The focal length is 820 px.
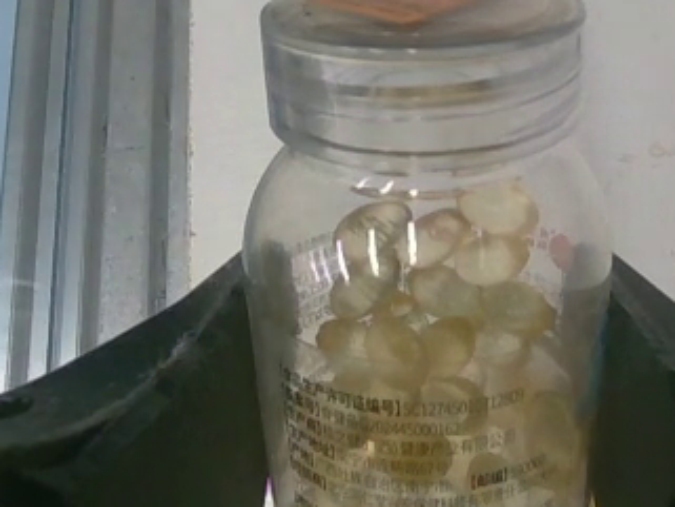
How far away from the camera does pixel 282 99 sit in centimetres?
9.5

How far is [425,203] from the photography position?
0.091 meters

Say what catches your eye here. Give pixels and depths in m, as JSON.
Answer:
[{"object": "cap", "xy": [421, 30], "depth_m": 0.088}, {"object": "pills", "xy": [438, 280], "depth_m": 0.094}]

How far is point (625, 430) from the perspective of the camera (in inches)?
4.22

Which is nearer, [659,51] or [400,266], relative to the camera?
[400,266]

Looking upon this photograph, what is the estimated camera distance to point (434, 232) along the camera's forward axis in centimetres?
9.2

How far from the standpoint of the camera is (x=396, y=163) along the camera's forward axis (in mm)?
90

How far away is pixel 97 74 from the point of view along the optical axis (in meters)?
0.398

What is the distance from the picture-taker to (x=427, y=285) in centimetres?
9.4

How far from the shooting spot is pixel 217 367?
103 millimetres

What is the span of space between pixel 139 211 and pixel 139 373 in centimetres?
29.4

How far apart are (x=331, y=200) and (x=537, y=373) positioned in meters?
0.033

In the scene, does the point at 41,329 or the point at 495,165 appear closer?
the point at 495,165

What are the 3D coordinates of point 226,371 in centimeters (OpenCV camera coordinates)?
(-1.3, 1.4, 10.6)

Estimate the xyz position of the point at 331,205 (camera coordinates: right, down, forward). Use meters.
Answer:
(-0.001, -0.006, 0.096)

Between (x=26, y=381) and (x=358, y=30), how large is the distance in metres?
0.318

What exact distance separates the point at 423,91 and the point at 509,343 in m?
0.032
